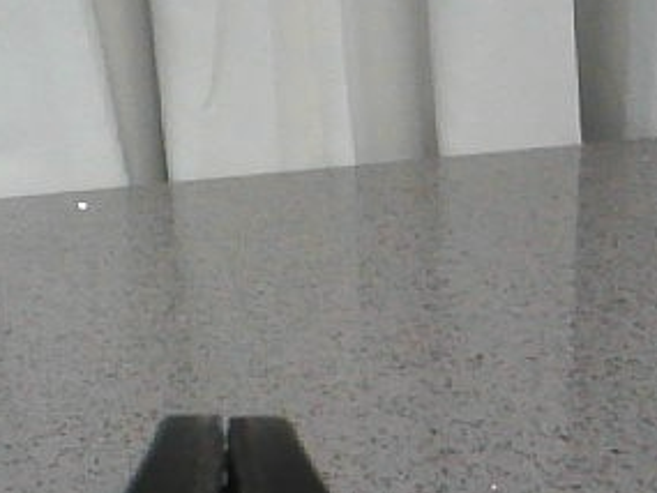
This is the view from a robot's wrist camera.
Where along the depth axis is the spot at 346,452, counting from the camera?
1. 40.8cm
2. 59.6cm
1. 40.8cm

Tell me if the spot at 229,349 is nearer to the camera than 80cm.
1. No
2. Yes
2. Yes

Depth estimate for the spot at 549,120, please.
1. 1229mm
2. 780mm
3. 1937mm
2. 780mm

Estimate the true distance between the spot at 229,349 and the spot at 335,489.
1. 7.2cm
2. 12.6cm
2. 12.6cm

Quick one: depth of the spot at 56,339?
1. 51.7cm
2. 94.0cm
1. 51.7cm

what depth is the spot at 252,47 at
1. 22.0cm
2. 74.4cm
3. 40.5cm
2. 74.4cm

